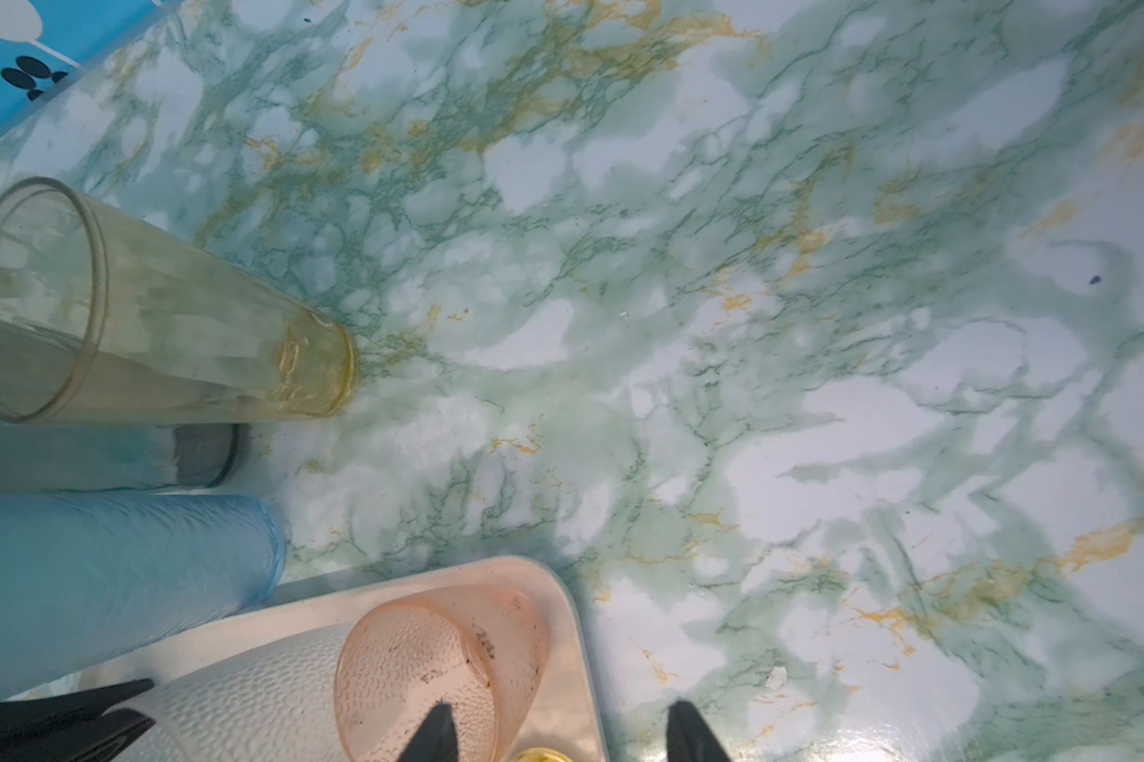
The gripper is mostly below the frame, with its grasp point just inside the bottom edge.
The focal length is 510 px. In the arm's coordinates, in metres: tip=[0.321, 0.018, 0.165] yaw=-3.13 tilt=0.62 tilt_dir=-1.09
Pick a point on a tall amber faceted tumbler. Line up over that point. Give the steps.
Tall amber faceted tumbler: at (113, 326)
Spot straight below the gripper: (656, 579)
Error right in the image ≈ -0.173 m
Error up in the image ≈ 0.096 m
Image right, in the arm's axes = (cos(yaw), sin(yaw)) = (cos(-3.13), sin(-3.13)) = (-1.000, -0.012)
Image up, in the arm's axes = (-sin(yaw), cos(yaw)) = (0.012, -1.000)
Move = error right × image right + error up × image up = -0.173 × (-1.000, -0.012) + 0.096 × (0.012, -1.000) = (0.174, -0.094) m
Target = tip + move = (0.321, 0.018) + (0.174, -0.094) = (0.495, -0.076) m
Distance to move = √(0.174² + (-0.094)²) = 0.198 m
Lined up before moving (within 0.02 m)? 0.198 ≥ 0.02, so no
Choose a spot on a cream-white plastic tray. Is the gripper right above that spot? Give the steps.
Cream-white plastic tray: at (561, 723)
Spot straight below the gripper: (656, 579)
Error right in the image ≈ -0.048 m
Error up in the image ≈ -0.067 m
Image right, in the arm's axes = (cos(yaw), sin(yaw)) = (cos(-3.13), sin(-3.13)) = (-1.000, -0.012)
Image up, in the arm's axes = (-sin(yaw), cos(yaw)) = (0.012, -1.000)
Move = error right × image right + error up × image up = -0.048 × (-1.000, -0.012) + (-0.067) × (0.012, -1.000) = (0.047, 0.068) m
Target = tip + move = (0.321, 0.018) + (0.047, 0.068) = (0.368, 0.086) m
Distance to move = √(0.047² + 0.068²) = 0.083 m
Lined up (within 0.02 m)? 0.083 ≥ 0.02, so no
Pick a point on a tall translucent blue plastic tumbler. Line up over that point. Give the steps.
Tall translucent blue plastic tumbler: at (77, 577)
Spot straight below the gripper: (656, 579)
Error right in the image ≈ -0.230 m
Error up in the image ≈ 0.007 m
Image right, in the arm's axes = (cos(yaw), sin(yaw)) = (cos(-3.13), sin(-3.13)) = (-1.000, -0.012)
Image up, in the arm's axes = (-sin(yaw), cos(yaw)) = (0.012, -1.000)
Move = error right × image right + error up × image up = -0.230 × (-1.000, -0.012) + 0.007 × (0.012, -1.000) = (0.230, -0.004) m
Target = tip + move = (0.321, 0.018) + (0.230, -0.004) = (0.551, 0.014) m
Distance to move = √(0.230² + (-0.004)²) = 0.230 m
Lined up before moving (within 0.02 m)? 0.230 ≥ 0.02, so no
